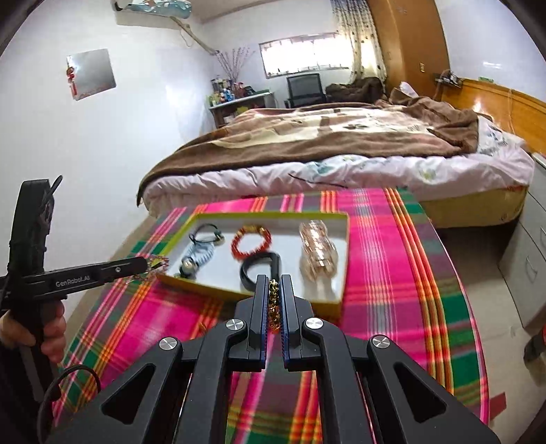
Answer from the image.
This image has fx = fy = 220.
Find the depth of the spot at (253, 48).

214.9 centimetres.

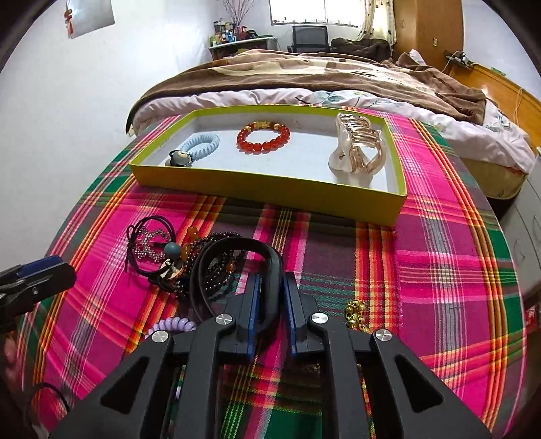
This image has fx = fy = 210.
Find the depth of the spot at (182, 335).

7.1 centimetres.

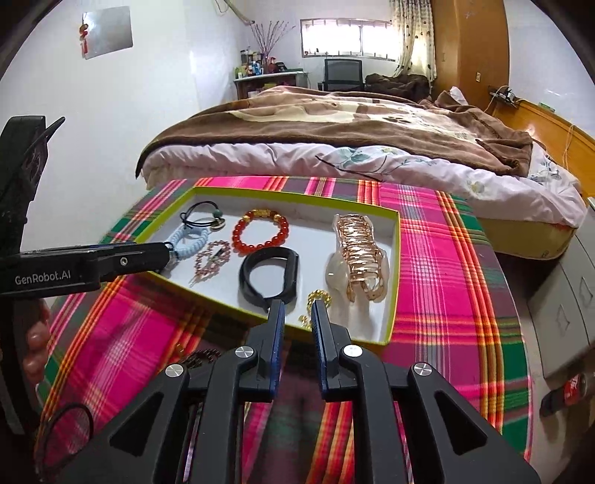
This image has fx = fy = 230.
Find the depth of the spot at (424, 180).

50.0 centimetres.

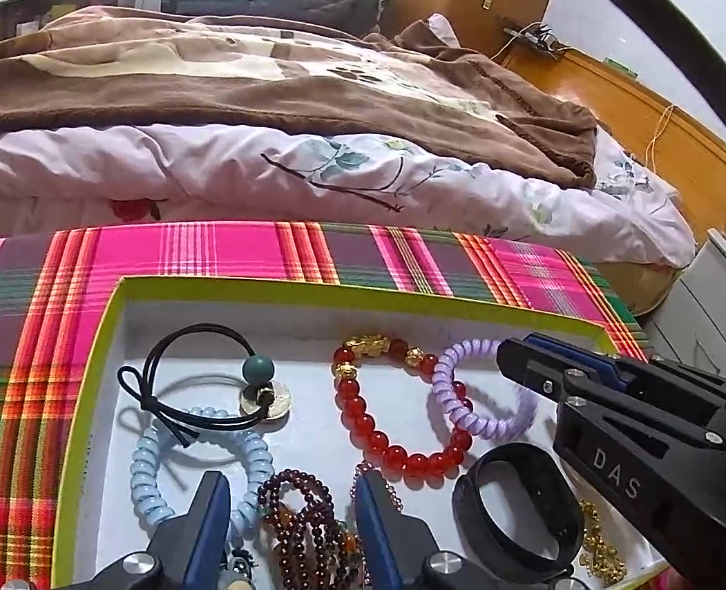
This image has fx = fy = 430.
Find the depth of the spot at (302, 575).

11.2 centimetres.

